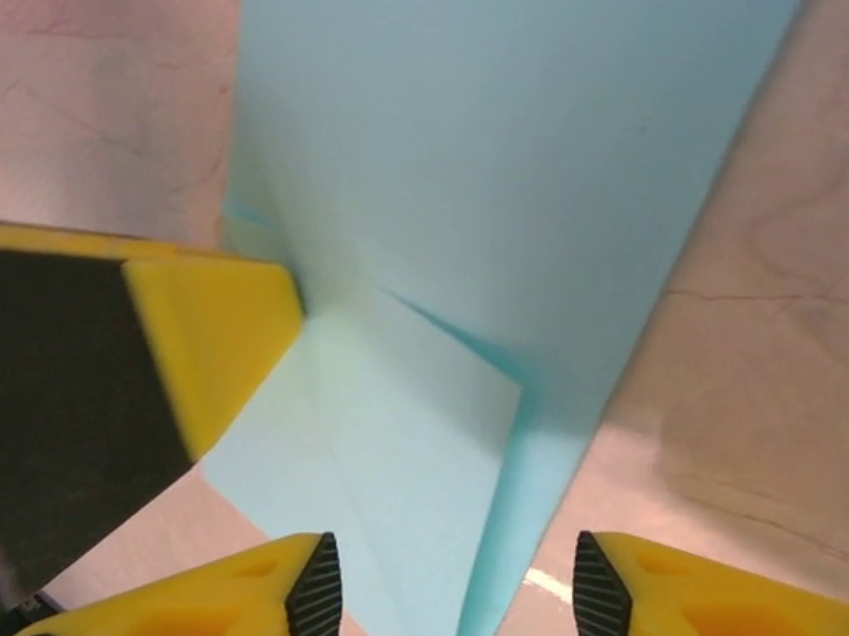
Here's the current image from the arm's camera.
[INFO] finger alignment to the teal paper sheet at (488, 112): right 0.01 metres, up 0.06 metres
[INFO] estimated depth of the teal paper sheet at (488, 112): 0.10 metres
